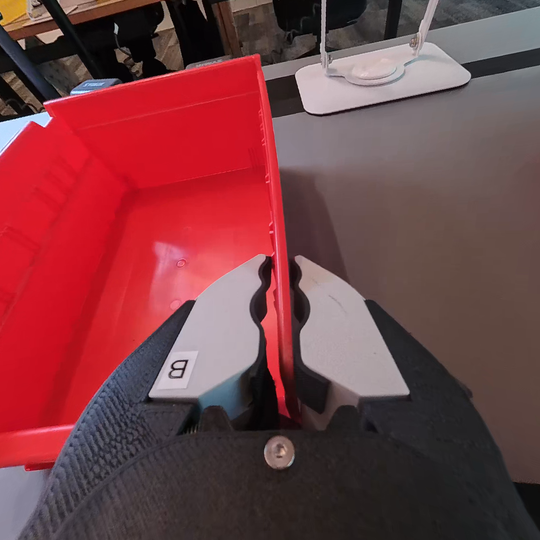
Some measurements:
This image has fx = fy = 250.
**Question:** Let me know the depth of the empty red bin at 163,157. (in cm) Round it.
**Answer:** 30 cm

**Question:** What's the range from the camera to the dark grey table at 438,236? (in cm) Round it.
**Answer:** 21 cm

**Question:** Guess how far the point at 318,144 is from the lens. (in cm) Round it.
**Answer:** 32 cm

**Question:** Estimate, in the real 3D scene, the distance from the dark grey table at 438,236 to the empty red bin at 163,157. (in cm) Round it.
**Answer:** 30 cm

